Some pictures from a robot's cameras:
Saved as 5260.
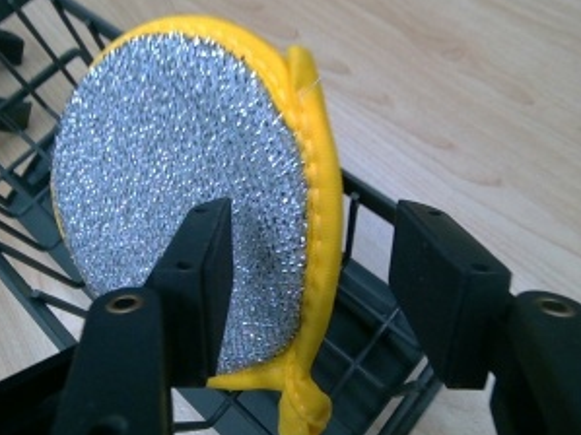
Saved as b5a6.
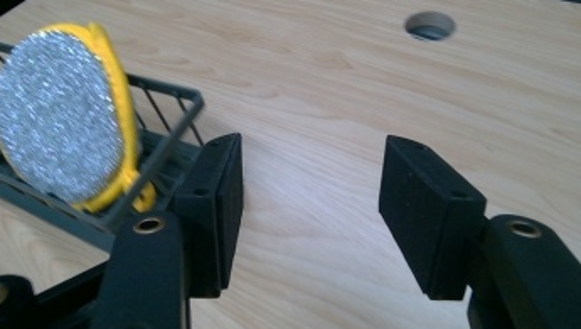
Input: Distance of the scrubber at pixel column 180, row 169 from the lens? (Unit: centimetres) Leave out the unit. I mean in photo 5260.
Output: 12.4
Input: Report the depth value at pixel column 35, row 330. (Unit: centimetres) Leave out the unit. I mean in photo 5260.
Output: 21.9
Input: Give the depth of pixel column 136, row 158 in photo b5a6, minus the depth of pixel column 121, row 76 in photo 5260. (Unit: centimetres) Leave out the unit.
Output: 9.1
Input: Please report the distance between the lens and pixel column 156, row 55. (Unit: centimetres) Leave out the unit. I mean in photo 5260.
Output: 12.0
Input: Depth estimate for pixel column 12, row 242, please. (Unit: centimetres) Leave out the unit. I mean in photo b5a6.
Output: 29.2
